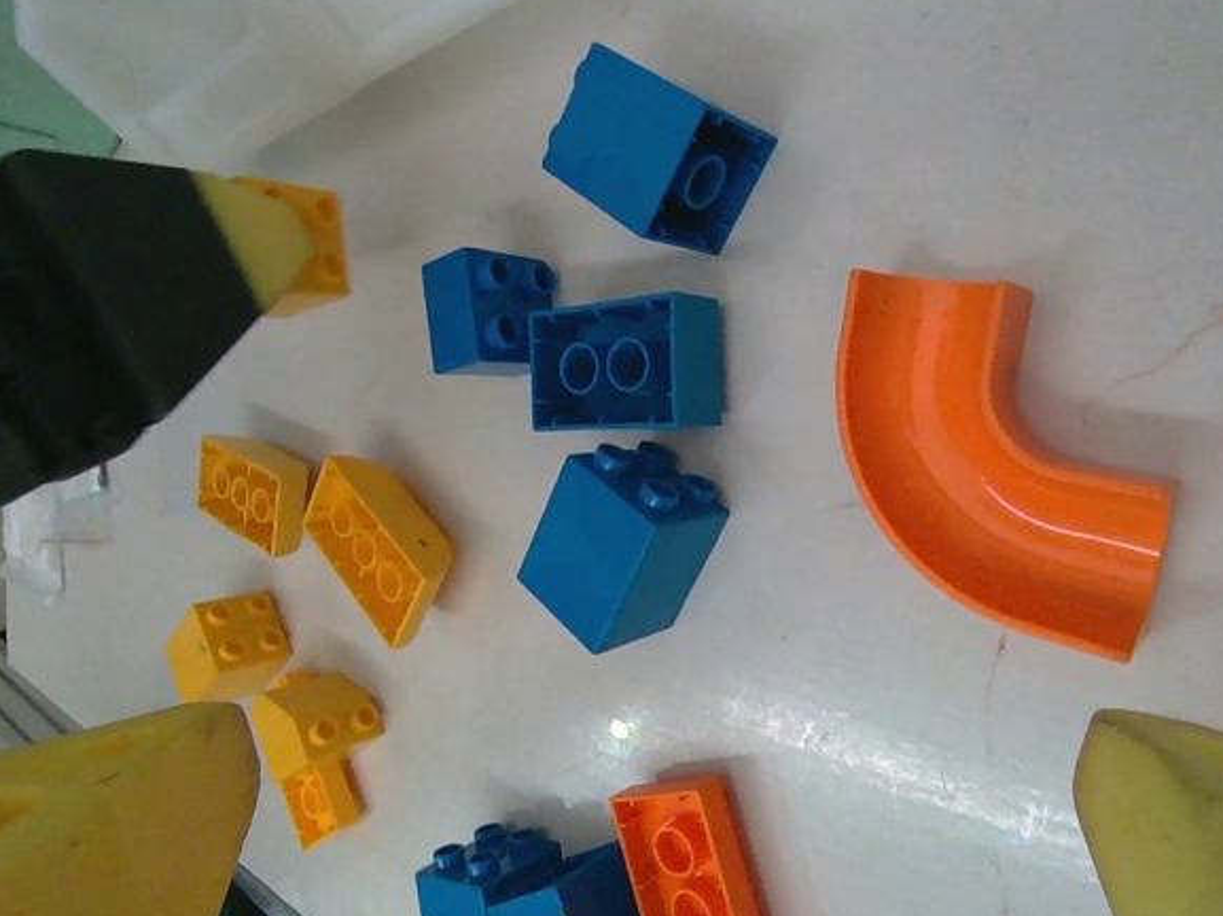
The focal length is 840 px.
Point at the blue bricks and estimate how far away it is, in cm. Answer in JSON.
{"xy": [617, 545], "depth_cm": 19.5}
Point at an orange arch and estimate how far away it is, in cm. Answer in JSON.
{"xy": [978, 471], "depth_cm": 16.2}
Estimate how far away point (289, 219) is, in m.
0.222
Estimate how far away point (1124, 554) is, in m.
0.151
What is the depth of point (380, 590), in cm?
27.1
